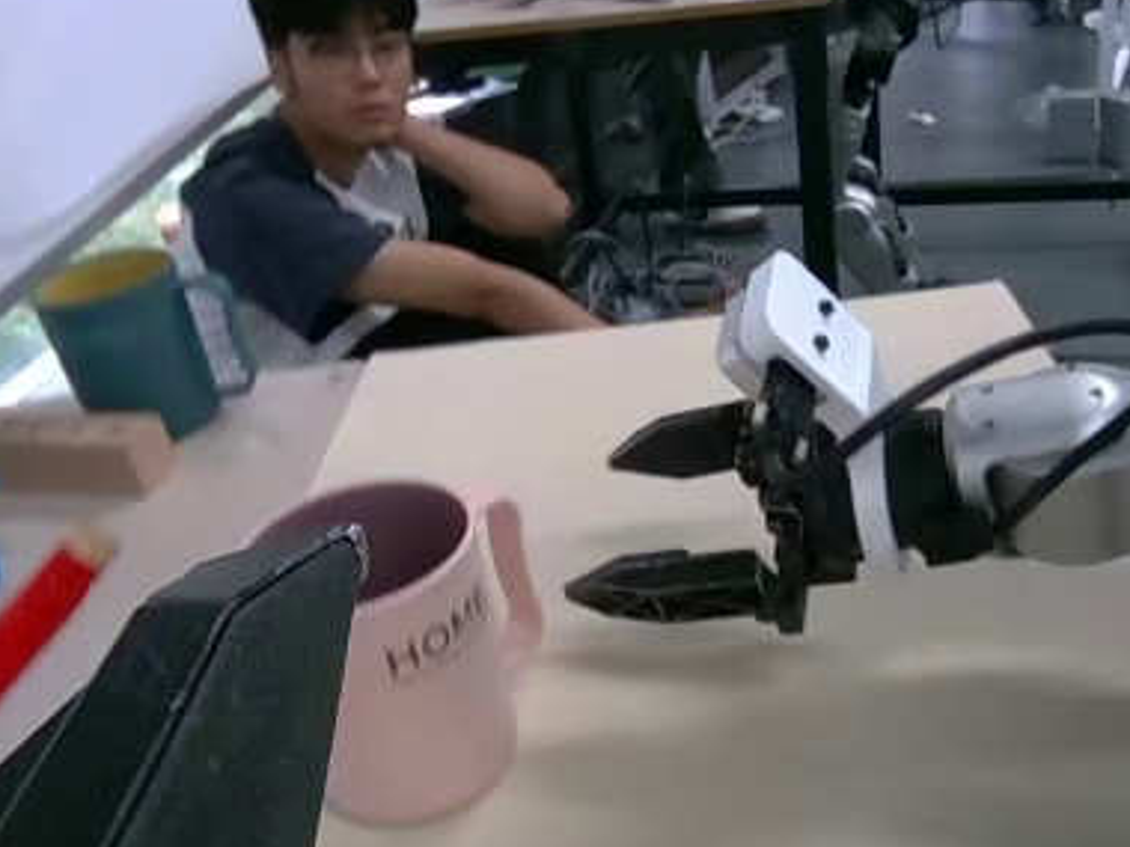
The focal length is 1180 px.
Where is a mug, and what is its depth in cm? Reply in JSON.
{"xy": [426, 711], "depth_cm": 39.5}
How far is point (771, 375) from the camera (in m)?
0.387
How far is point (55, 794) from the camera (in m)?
0.064
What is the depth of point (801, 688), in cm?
43.4
